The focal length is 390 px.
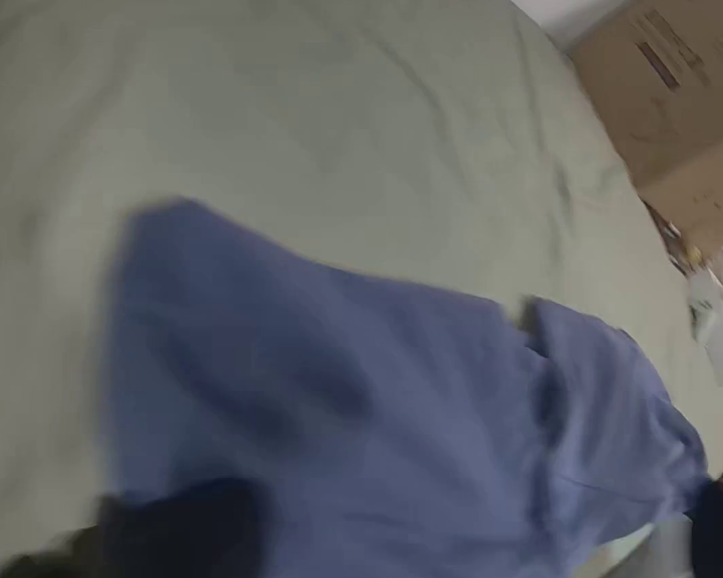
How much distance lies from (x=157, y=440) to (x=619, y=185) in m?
0.772

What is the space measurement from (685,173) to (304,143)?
818 mm

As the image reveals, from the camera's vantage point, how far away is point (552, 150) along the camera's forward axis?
0.448 m

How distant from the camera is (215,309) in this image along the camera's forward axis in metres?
0.149

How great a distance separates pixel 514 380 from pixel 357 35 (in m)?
0.321

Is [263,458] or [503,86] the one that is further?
[503,86]

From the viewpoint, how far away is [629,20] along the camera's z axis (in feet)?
2.435

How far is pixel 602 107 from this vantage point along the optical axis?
31.36 inches

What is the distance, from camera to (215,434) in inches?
5.11

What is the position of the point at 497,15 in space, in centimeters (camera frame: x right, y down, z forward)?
(23.8, -57.5, 64.2)

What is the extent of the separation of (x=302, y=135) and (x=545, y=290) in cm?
22.6

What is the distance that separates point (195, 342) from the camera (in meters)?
0.140

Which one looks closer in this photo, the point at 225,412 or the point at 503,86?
the point at 225,412

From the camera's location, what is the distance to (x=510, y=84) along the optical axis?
0.471 meters

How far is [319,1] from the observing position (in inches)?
12.11

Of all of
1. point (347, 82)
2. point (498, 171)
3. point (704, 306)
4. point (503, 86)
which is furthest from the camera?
point (704, 306)

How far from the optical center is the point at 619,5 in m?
0.766

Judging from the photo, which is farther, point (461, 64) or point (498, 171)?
point (461, 64)

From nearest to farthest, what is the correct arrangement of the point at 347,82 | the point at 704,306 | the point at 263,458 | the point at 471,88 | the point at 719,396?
the point at 263,458 < the point at 347,82 < the point at 471,88 < the point at 719,396 < the point at 704,306

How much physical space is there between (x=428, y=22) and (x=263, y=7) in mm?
246

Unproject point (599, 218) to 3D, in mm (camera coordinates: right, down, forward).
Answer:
(314, -100, 448)

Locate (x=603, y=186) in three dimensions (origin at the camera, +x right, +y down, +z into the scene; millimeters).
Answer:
(378, -174, 524)

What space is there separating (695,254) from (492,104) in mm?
867
